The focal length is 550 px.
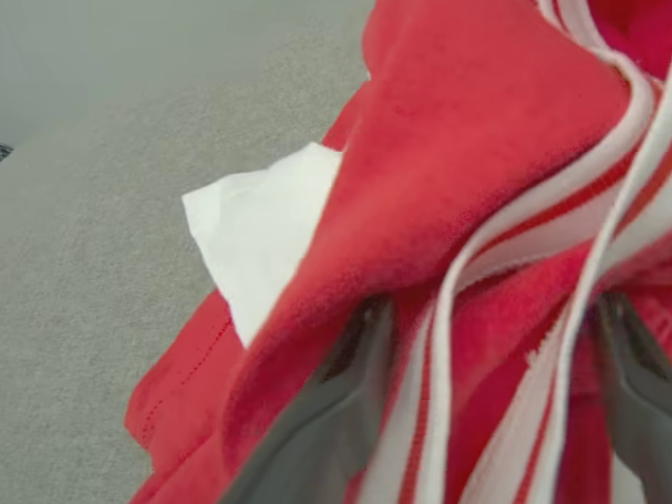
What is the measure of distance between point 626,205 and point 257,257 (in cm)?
10.1

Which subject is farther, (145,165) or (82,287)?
(145,165)

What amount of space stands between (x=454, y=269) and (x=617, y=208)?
0.030m

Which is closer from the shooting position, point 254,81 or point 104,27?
point 254,81

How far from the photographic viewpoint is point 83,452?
246 millimetres

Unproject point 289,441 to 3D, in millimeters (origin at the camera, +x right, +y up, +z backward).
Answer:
(-6, -26, -78)

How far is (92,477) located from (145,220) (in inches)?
5.16

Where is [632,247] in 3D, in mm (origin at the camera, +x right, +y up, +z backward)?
(52, 1, -88)

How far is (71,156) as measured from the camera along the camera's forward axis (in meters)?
0.452

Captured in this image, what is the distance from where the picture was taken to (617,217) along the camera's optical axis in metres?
0.085

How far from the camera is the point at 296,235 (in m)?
0.152

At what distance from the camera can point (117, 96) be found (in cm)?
48.8

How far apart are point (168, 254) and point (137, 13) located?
624 millimetres

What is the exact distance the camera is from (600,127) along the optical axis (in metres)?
0.087

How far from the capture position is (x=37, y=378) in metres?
0.298

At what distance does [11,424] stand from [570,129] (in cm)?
29.5

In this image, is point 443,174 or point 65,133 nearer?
point 443,174

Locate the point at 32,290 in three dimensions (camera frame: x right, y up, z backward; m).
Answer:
(-0.165, -0.022, -0.351)

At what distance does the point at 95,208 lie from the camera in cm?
36.2

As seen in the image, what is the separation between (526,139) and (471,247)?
2.1 cm

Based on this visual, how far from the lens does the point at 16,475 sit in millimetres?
269

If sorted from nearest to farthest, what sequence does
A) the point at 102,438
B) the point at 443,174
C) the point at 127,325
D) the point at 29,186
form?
the point at 443,174 → the point at 102,438 → the point at 127,325 → the point at 29,186

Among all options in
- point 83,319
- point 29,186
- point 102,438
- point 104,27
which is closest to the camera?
point 102,438
